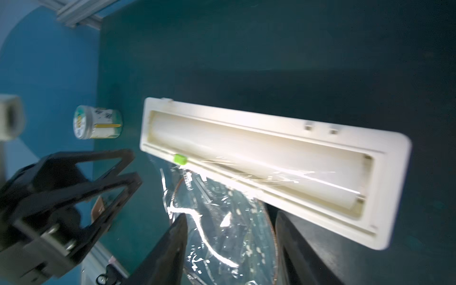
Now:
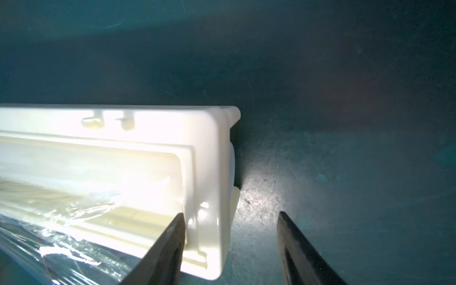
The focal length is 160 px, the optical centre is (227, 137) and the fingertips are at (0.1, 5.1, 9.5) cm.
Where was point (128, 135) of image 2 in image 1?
[333, 138]
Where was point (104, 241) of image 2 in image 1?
[276, 202]
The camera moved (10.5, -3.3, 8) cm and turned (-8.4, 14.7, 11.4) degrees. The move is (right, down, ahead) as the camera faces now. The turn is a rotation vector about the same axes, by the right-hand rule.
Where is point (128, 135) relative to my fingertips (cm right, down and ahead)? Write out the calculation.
Same point in image 1: (333, 138)
Lens distortion: small
With the camera's turn undone = (333, 138) rotated by (8.4, -14.7, -11.4) degrees = (279, 101)
Shift in x = 279 − 128 = 151 px
Pixels from centre = 279 − 227 = 52 px
Depth = (focal length × move right − pixels from centre × move ahead) ÷ shift = (160 × 10.5 − 52 × 8) ÷ 151 = (1680 − 416) ÷ 151 = 1264 ÷ 151 = 8.4 cm
Right of the camera = (x − centre x) × depth ÷ focal length = (128 − 227) × 8.4 ÷ 160 = -5.2 cm
Down from the camera = (y − centre y) × depth ÷ focal length = (135 − 137) × 8.4 ÷ 160 = -0.1 cm
Offset = (right, down, depth) − fingertips = (-5.2, -0.1, 8.4) − (0.1, 5.1, 9.5) = (-5.3, -5.2, -1.1) cm
Would the fingertips close on that exact spot? no
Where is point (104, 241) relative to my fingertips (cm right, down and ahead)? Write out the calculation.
Same point in image 1: (276, 202)
Lens distortion: small
With the camera's turn undone = (276, 202) rotated by (8.4, -14.7, -11.4) degrees = (241, 168)
Shift in x = 241 − 104 = 137 px
Pixels from centre = 241 − 227 = 14 px
Depth = (focal length × move right − pixels from centre × move ahead) ÷ shift = (160 × 10.5 − 14 × 8) ÷ 137 = (1680 − 112) ÷ 137 = 1568 ÷ 137 = 11.4 cm
Right of the camera ≈ -8.8 cm
Down from the camera ≈ 6.9 cm
Offset = (right, down, depth) − fingertips = (-8.8, 6.9, 11.4) − (0.1, 5.1, 9.5) = (-8.9, 1.8, 1.9) cm
Would the fingertips close on that exact spot? no
